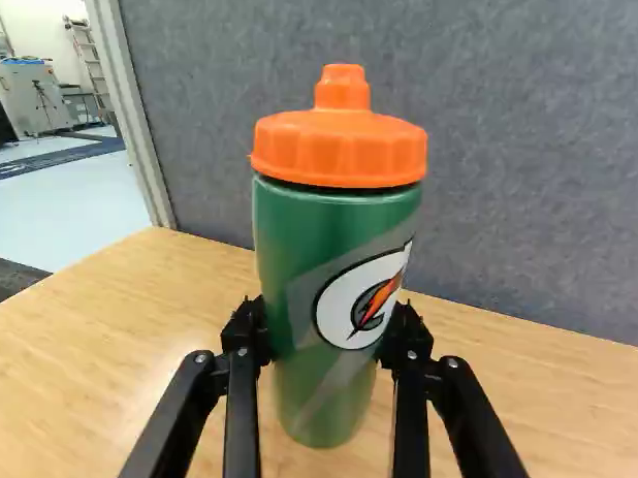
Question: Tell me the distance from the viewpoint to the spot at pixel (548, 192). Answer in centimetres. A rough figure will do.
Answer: Its depth is about 27 centimetres.

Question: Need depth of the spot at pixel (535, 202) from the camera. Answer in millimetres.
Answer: Approximately 277 millimetres.

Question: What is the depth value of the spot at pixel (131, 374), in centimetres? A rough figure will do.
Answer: That's 24 centimetres.

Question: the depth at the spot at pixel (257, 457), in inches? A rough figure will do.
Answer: Close to 3 inches.

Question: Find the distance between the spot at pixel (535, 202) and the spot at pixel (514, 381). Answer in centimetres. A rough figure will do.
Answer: They're about 20 centimetres apart.

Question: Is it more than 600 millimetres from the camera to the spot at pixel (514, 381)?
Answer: No.

